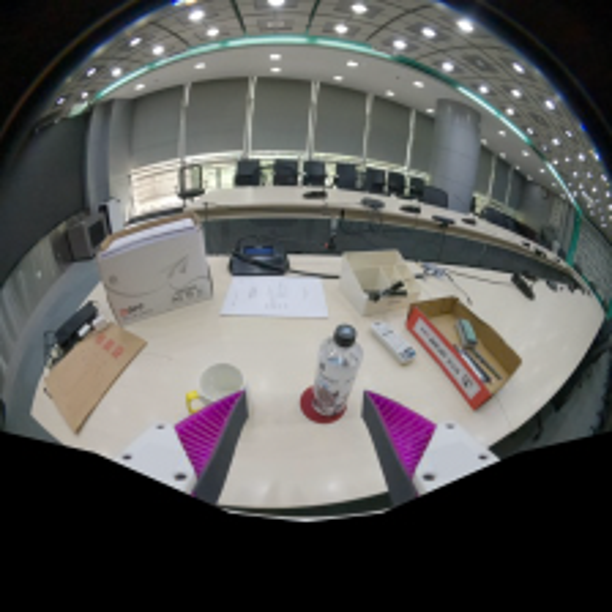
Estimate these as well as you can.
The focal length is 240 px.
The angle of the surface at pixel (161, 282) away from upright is 2°.
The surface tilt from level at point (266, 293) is 1°.
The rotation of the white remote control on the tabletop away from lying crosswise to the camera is 65°.
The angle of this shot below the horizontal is 37°.
